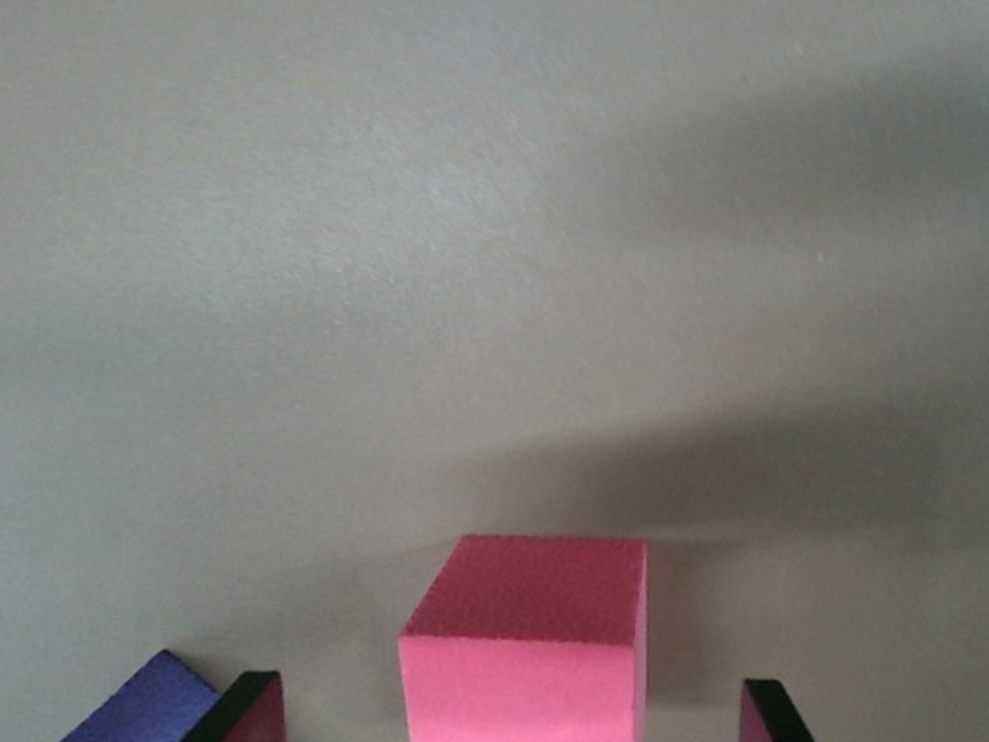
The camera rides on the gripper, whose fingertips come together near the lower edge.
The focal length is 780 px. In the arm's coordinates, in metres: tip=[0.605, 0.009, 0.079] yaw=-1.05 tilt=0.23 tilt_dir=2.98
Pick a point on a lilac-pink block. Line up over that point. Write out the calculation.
Lilac-pink block: at (522, 645)
Where the gripper would land: (536, 647)
Error right in the image ≈ -0.004 m
Error up in the image ≈ 0.001 m
Image right, in the arm's axes = (cos(yaw), sin(yaw)) = (cos(-1.05), sin(-1.05)) = (0.498, -0.867)
Image up, in the arm's axes = (-sin(yaw), cos(yaw)) = (0.867, 0.498)
Move = error right × image right + error up × image up = -0.004 × (0.498, -0.867) + 0.001 × (0.867, 0.498) = (-0.001, 0.004) m
New position = tip + move = (0.605, 0.009) + (-0.001, 0.004) = (0.604, 0.013) m
Length of the move = √((-0.001)² + 0.004²) = 0.004 m
Already lined up (within 0.02 m)? 0.004 < 0.02, so yes
